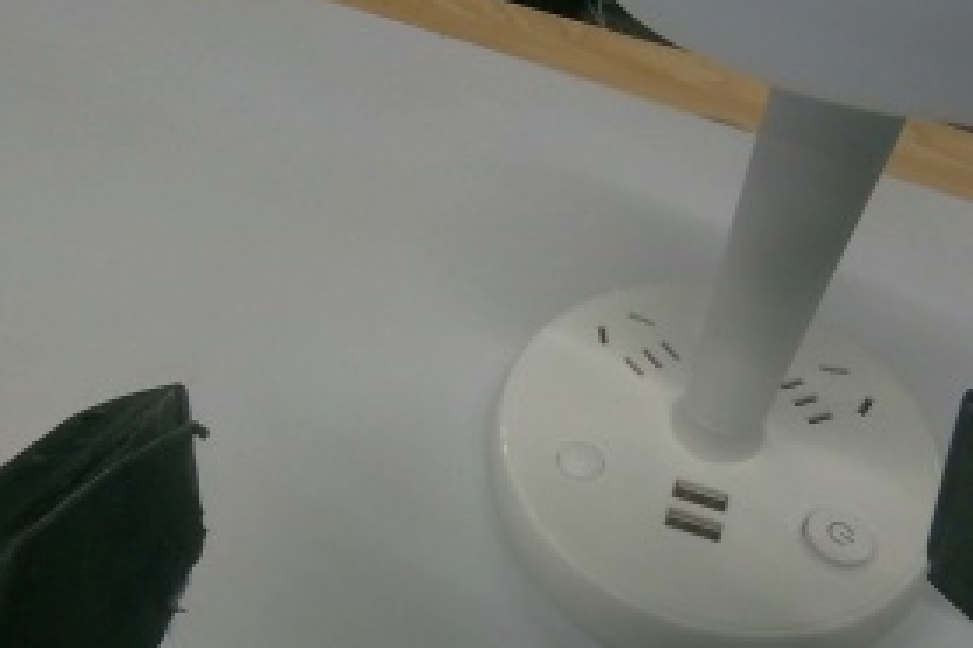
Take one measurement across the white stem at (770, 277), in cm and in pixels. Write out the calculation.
Physical size ≈ 2.1 cm
Edge pixels: (722, 262), (822, 294)
Size in pixels = √((822 − 722)² + (294 − 262)²) = 105 px
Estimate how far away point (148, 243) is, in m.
0.30
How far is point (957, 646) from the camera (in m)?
0.19
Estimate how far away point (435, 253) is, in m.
0.29
